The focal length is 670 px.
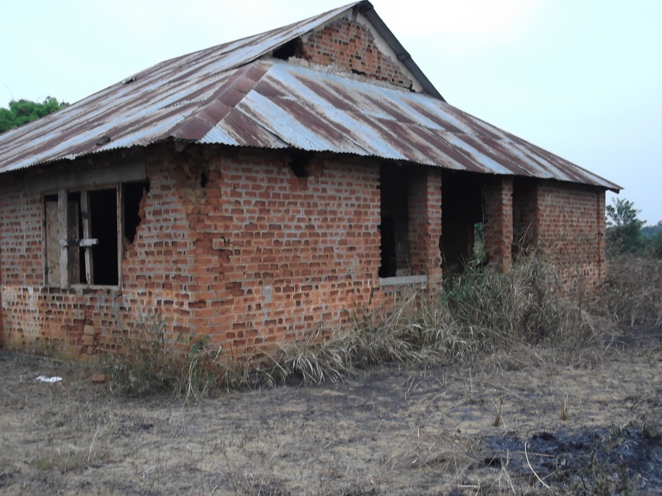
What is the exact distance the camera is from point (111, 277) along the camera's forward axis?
971cm

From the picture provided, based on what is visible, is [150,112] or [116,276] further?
[116,276]

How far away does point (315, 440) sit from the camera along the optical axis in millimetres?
4770

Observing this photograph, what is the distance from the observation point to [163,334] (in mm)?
6457

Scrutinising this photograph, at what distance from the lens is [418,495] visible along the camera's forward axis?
12.0 feet

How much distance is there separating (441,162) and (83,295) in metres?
4.59

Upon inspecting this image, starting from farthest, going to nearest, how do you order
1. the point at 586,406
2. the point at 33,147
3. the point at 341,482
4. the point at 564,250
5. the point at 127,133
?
the point at 564,250 → the point at 33,147 → the point at 127,133 → the point at 586,406 → the point at 341,482

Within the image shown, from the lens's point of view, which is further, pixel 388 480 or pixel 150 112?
pixel 150 112

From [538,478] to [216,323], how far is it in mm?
3708

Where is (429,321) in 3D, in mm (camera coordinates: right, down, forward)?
(1172, 880, 7930)

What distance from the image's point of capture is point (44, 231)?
27.4 ft

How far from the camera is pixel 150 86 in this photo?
1057cm

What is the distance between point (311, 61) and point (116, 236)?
3.98 meters

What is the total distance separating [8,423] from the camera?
5.39 m

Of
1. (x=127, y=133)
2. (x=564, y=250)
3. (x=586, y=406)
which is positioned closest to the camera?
(x=586, y=406)

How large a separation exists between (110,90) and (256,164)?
22.8 ft

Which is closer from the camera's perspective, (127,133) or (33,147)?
(127,133)

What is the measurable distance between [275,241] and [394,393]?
6.73 feet

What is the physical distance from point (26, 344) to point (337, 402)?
495cm

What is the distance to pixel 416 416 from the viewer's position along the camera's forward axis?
539 cm

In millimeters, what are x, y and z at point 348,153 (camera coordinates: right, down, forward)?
(197, -1049, 7387)

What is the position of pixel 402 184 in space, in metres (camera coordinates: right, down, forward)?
(1.27, -1.13, 11.82)

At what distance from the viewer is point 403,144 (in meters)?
8.26
